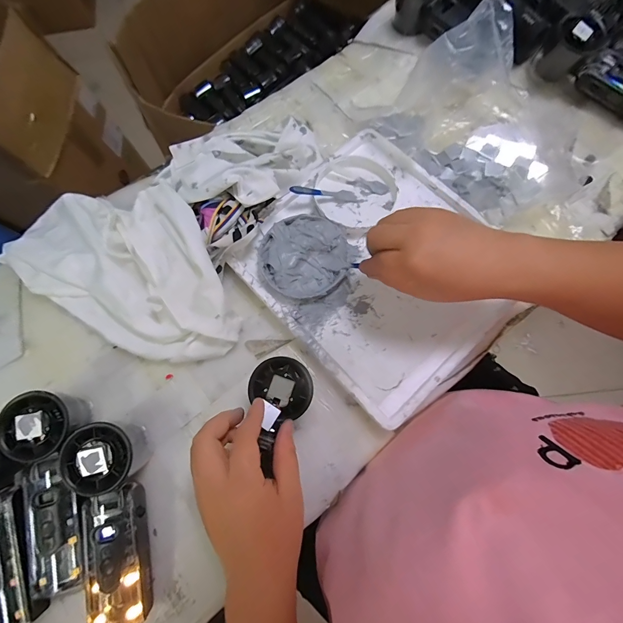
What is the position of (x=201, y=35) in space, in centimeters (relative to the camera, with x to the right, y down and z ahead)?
(-27.2, -68.7, 80.2)

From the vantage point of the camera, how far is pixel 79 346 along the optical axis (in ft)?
1.151

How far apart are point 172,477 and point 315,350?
0.190 meters

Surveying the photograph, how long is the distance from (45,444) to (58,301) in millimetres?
153

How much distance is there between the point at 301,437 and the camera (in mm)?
330

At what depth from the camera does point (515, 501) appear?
18.4 cm

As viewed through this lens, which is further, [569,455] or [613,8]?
[613,8]

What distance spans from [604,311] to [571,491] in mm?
181

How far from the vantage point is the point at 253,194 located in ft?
1.153

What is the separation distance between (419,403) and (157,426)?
26.6 centimetres

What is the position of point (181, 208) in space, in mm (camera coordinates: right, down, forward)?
(-137, -108, 340)

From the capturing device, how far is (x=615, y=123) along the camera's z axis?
40.7 cm

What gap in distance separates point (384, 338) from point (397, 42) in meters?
0.433

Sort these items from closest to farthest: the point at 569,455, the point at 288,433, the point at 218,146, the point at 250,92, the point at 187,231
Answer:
the point at 569,455
the point at 288,433
the point at 187,231
the point at 218,146
the point at 250,92

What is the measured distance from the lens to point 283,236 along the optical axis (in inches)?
14.39

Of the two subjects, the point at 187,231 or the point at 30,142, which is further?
the point at 30,142

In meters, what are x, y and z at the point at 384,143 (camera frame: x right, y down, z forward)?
(0.093, -0.214, 0.410)

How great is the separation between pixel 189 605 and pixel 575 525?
12.42 inches

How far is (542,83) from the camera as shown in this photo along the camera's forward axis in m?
0.424

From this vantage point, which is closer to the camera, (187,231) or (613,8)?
(187,231)

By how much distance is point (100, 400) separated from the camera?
33.6 cm

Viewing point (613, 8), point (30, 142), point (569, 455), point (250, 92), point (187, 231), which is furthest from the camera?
point (250, 92)

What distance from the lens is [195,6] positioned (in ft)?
2.431
